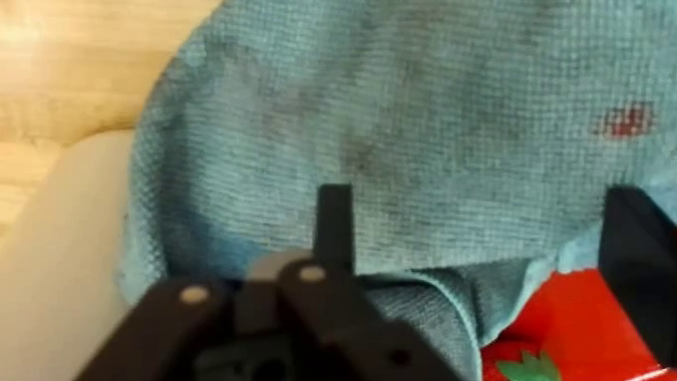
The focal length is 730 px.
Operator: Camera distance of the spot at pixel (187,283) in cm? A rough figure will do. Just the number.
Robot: 12
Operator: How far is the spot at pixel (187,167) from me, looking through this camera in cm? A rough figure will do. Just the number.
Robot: 20
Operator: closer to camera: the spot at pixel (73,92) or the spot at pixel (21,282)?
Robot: spot at pixel (21,282)
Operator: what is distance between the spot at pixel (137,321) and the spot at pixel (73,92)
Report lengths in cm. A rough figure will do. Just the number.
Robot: 20
